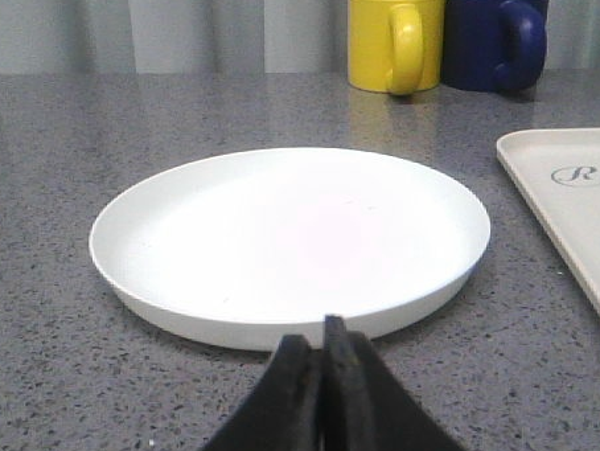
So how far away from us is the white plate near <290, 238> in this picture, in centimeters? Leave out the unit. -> 33.3
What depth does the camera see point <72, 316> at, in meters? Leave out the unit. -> 0.274
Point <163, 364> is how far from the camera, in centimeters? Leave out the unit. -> 24.3
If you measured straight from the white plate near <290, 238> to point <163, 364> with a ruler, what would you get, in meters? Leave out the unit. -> 0.111
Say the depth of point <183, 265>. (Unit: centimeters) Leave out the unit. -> 31.0
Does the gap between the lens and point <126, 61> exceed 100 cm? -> no
